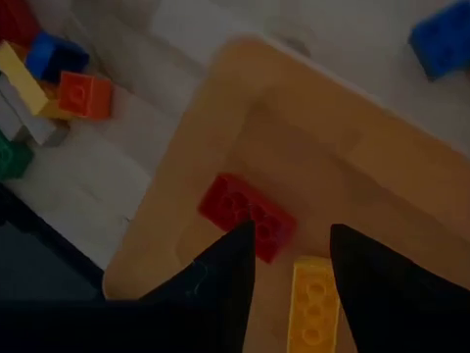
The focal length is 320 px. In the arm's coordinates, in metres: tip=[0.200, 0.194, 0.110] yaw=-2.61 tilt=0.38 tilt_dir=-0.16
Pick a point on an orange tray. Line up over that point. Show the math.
Orange tray: at (420, 196)
Where the gripper would land: (332, 184)
Error right in the image ≈ 0.057 m
Error up in the image ≈ -0.006 m
Image right, in the arm's axes = (cos(yaw), sin(yaw)) = (cos(-2.61), sin(-2.61)) = (-0.862, -0.507)
Image up, in the arm's axes = (-sin(yaw), cos(yaw)) = (0.507, -0.862)
Move = error right × image right + error up × image up = 0.057 × (-0.862, -0.507) + (-0.006) × (0.507, -0.862) = (-0.052, -0.024) m
New position = tip + move = (0.200, 0.194) + (-0.052, -0.024) = (0.148, 0.170) m
Length of the move = √((-0.052)² + (-0.024)²) = 0.057 m
Lined up to begin with (within 0.02 m)? 0.057 ≥ 0.02, so no
